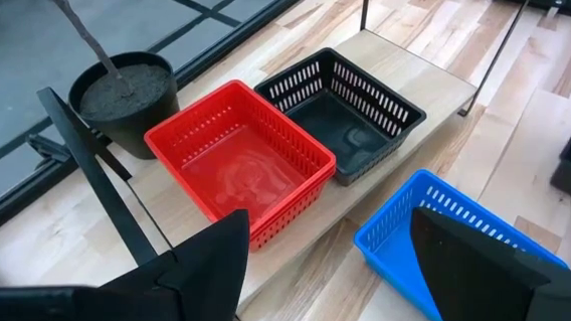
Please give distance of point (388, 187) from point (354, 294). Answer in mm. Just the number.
137
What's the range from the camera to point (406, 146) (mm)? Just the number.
378
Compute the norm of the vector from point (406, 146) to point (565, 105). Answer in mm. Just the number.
276
